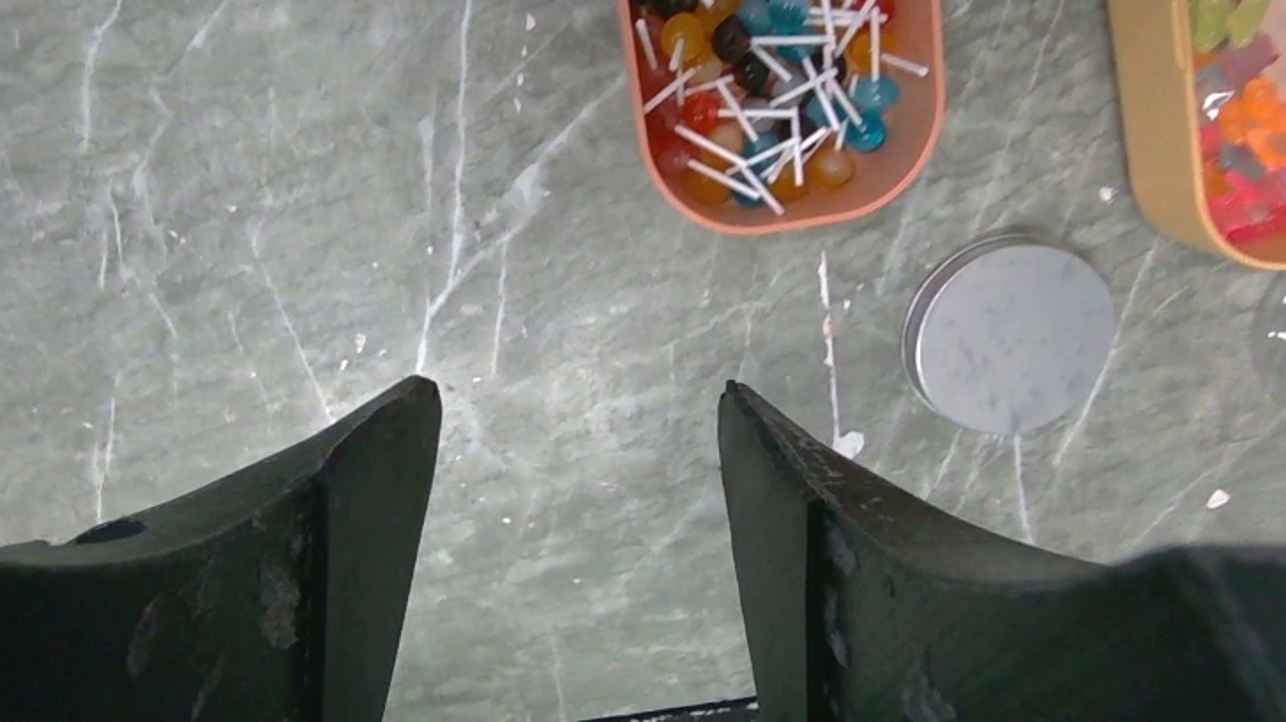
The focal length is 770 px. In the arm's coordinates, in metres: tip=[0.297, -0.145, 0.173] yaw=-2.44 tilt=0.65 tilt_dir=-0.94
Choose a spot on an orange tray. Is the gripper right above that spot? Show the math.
Orange tray: pixel (892, 166)
Where the gripper would land: (574, 251)
Gap right in the image ≈ 0.112 m
Gap up in the image ≈ 0.036 m
Image right, in the arm's axes = (cos(yaw), sin(yaw)) = (cos(-2.44), sin(-2.44)) = (-0.764, -0.645)
Image up, in the arm's axes = (-sin(yaw), cos(yaw)) = (0.645, -0.764)
Move = gap right * image right + gap up * image up = 0.112 * (-0.764, -0.645) + 0.036 * (0.645, -0.764) = (-0.062, -0.100) m
New position = tip + move = (0.297, -0.145) + (-0.062, -0.100) = (0.235, -0.245) m
Distance to move = sqrt((-0.062)^2 + (-0.100)^2) = 0.118 m
Lined up (within 0.02 m)? 0.118 >= 0.02, so no
